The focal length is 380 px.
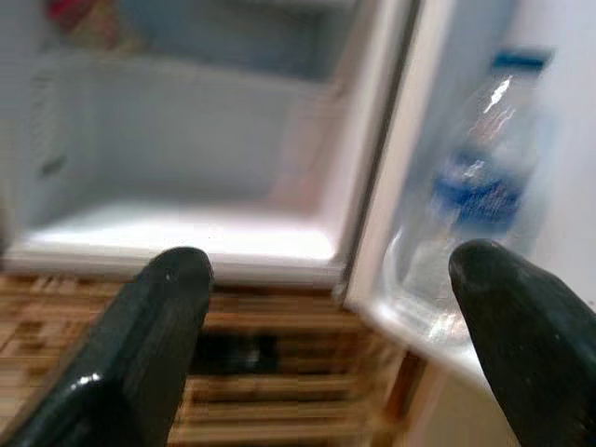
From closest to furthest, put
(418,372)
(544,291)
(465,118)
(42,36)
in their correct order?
(544,291), (465,118), (42,36), (418,372)

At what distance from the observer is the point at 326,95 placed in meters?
0.484

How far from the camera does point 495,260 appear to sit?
0.084m

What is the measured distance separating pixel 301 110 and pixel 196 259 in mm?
502

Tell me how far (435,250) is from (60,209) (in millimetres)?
430

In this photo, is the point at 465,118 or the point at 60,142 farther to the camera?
the point at 60,142

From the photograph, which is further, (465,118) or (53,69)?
(53,69)

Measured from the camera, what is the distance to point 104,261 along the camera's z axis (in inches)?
16.25

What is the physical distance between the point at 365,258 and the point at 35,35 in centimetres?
41.1

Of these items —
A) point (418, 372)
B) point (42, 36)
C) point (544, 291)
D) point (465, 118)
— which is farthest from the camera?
point (418, 372)

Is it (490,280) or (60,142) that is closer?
(490,280)

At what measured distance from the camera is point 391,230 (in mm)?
294

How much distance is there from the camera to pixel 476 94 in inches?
10.02

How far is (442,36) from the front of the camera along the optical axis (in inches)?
10.90

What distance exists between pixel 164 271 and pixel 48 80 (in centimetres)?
45.4

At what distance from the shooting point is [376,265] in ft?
1.026

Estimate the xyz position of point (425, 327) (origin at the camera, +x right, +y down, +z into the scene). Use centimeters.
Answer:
(9.7, 8.0, 28.9)

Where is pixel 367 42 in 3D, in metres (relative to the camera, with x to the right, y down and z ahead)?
(0.074, -0.195, 0.403)

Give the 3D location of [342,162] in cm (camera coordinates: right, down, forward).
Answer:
(5.3, -7.4, 46.0)

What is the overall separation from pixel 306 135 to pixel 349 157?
6.28 inches

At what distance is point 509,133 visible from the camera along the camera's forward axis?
0.787 feet

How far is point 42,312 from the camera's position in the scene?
369 mm

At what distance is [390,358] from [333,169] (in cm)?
27.0
